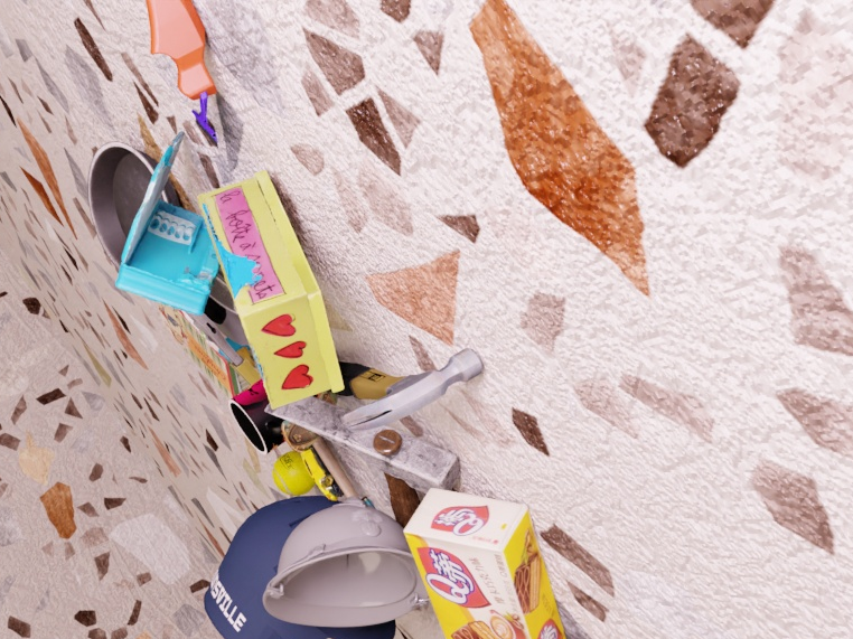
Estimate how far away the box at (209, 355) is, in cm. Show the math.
Endpoints: (162, 308), (258, 381)
Real span ≈ 17.6 cm
Span in the image = √((258 − 162)² + (381 − 308)²) = 121 px
Focal length ≈ 1030 px
Depth = focal length × real span ÷ span in the image = 1030 × 17.6 ÷ 121 = 149.8 cm
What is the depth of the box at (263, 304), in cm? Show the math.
Endpoints: (234, 183), (313, 396)
Real span ≈ 21.5 cm
Span in the image = √((313 − 234)² + (396 − 183)²) = 227 px
Depth = focal length × real span ÷ span in the image = 1030 × 21.5 ÷ 227 = 97.6 cm
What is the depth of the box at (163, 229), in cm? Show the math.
Endpoints: (183, 133), (126, 292)
Real span ≈ 17.9 cm
Span in the image = √((183 − 126)² + (292 − 133)²) = 169 px
Depth = focal length × real span ÷ span in the image = 1030 × 17.9 ÷ 169 = 109.1 cm
